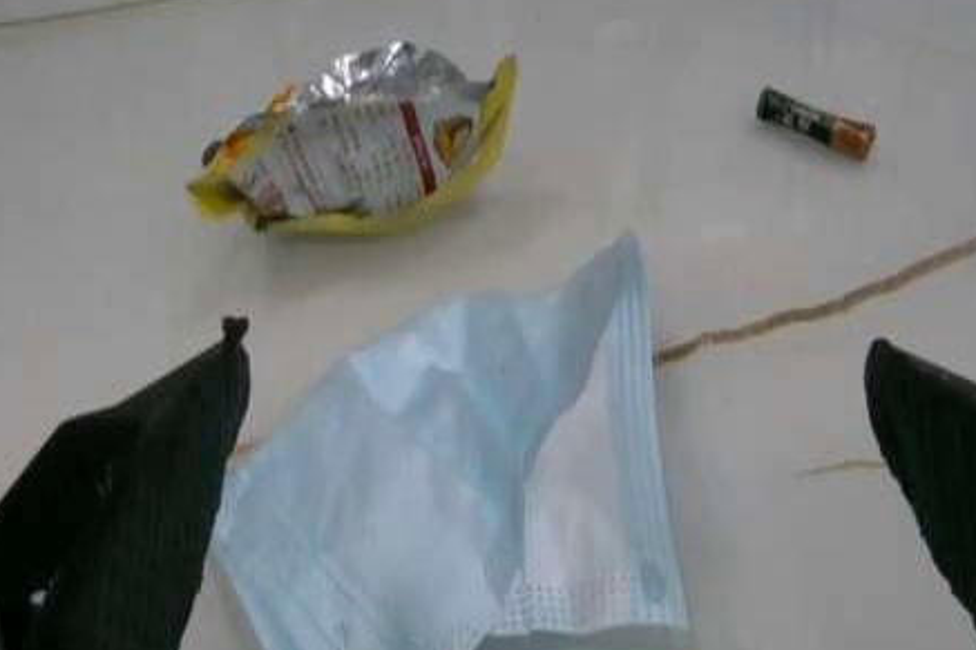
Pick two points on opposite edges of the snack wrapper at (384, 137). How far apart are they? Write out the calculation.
True span ≈ 9.5 cm
Endpoints: (226, 137), (503, 137)
Span in the image = 503 - 226 = 277 px
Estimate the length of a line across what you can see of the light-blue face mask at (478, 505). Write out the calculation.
True span ≈ 11.5 cm
Endpoints: (249, 614), (655, 422)
Span in the image = √((655 - 249)² + (614 - 422)²) = 449 px
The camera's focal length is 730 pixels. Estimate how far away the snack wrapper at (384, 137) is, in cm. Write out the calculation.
Depth = focal length × true span / span in the image = 730 × 9.5 / 277 = 25.0 cm
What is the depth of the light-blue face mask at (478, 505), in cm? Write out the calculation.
Depth = focal length × true span / span in the image = 730 × 11.5 / 449 = 18.7 cm
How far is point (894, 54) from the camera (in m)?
0.321
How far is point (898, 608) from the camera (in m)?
0.174
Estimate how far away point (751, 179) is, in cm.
27.7
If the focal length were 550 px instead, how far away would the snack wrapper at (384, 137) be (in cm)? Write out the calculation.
Depth = focal length × true span / span in the image = 550 × 9.5 / 277 = 18.9 cm
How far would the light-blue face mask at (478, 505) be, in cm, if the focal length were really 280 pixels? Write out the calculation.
Depth = focal length × true span / span in the image = 280 × 11.5 / 449 = 7.2 cm
